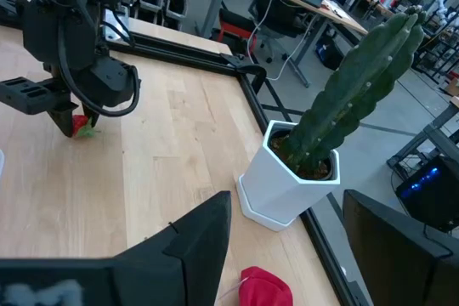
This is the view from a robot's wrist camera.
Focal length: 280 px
Look at the white pot at (x=278, y=195): is the cactus to its left or its right in the photo?

Right

To place the cactus at the white pot at (x=278, y=195), would a person move it down or up in the picture?

Down

Will moving the gripper forward by 0.4 m undershoot the white pot at (x=278, y=195) at the fingertips? Return a boolean.

False

